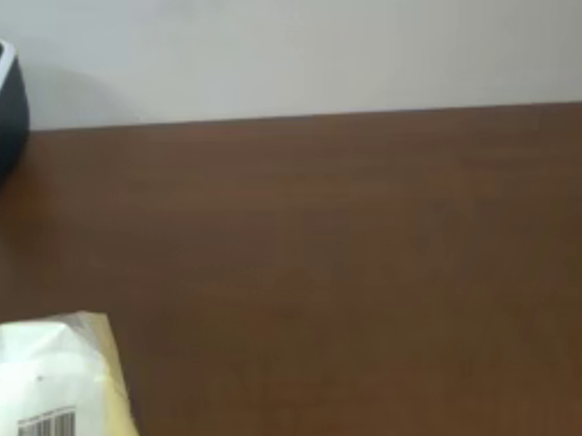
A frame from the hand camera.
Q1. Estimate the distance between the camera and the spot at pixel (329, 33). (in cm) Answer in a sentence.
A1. From the viewpoint of this photo, the spot at pixel (329, 33) is 60 cm away.

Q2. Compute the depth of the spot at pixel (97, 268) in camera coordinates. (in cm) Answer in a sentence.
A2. Looking through the camera, the spot at pixel (97, 268) is about 45 cm away.

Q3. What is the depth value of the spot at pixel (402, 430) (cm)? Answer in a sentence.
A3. The spot at pixel (402, 430) appears at a camera distance of 33 cm.

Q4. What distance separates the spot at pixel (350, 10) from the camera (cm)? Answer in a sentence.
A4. Along the camera's viewing axis, the spot at pixel (350, 10) is 59 cm out.

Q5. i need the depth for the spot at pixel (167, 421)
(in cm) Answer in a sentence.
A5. From the look of it, the spot at pixel (167, 421) is 34 cm from the camera.

